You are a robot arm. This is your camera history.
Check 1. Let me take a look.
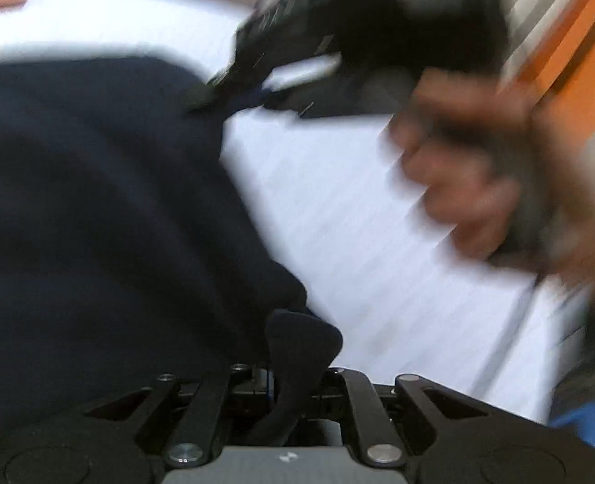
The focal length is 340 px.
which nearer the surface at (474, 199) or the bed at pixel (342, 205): The surface at (474, 199).
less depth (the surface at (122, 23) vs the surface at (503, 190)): The surface at (503, 190).
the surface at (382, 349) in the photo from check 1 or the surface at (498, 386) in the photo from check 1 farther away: The surface at (498, 386) in the photo from check 1.
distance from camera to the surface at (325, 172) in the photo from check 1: 0.47 meters.
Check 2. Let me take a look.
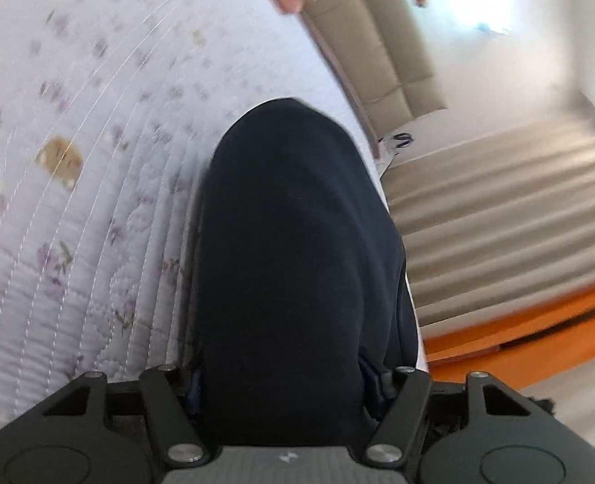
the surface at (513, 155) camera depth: 2.06 meters.
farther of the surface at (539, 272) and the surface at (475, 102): The surface at (475, 102).
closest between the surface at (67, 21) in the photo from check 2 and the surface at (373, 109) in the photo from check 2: The surface at (67, 21) in the photo from check 2.
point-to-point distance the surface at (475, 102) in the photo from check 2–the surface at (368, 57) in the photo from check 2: 1.06 meters.
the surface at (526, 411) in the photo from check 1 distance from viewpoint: 0.34 meters.
